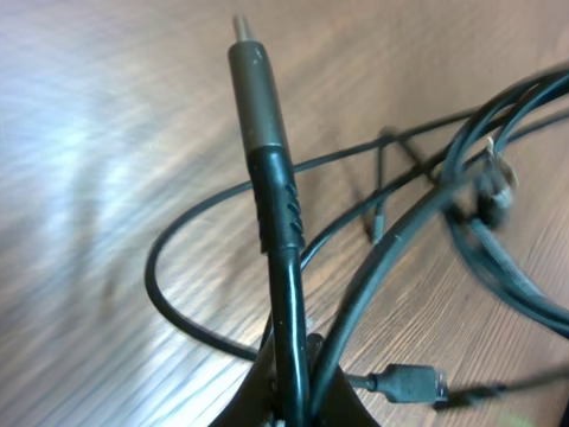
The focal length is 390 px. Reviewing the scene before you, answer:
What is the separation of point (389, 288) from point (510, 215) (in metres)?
0.201

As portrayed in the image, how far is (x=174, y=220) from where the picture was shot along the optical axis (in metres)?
0.203

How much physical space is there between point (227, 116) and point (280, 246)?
16.9 cm

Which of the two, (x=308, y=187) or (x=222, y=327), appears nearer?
(x=222, y=327)

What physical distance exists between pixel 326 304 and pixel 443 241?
0.139 metres

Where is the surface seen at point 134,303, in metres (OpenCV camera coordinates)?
(-0.073, 0.044, 0.190)

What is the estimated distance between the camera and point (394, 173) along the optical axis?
298 millimetres

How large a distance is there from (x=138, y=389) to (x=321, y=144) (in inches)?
7.02

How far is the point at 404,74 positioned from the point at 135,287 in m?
0.258

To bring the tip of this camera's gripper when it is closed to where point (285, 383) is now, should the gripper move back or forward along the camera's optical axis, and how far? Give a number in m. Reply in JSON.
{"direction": "back", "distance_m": 0.029}

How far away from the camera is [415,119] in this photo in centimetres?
31.6

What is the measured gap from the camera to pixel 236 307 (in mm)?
220

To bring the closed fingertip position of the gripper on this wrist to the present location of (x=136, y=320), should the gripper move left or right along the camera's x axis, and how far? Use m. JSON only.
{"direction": "left", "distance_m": 0.075}

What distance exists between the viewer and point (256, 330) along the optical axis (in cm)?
22.6

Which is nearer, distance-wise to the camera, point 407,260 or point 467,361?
point 407,260

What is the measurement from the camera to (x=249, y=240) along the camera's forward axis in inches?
8.91

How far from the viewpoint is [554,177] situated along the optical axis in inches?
18.12

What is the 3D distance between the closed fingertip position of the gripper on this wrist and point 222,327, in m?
0.128

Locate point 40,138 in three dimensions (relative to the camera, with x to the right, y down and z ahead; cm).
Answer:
(-10.7, -3.3, 17.3)

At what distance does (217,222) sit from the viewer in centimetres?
21.6

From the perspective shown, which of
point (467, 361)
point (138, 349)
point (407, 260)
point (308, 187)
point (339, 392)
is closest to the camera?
point (339, 392)

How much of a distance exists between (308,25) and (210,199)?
0.458 ft

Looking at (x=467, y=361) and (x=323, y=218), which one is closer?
(x=323, y=218)

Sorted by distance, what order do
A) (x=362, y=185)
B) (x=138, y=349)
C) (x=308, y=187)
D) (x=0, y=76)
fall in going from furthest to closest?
(x=362, y=185) > (x=308, y=187) > (x=138, y=349) > (x=0, y=76)

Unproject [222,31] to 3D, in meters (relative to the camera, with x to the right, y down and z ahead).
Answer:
(-0.036, -0.105, 0.224)

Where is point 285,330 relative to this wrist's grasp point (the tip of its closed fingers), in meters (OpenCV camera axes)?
(-0.003, -0.013, -0.028)

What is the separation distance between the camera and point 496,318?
37.0cm
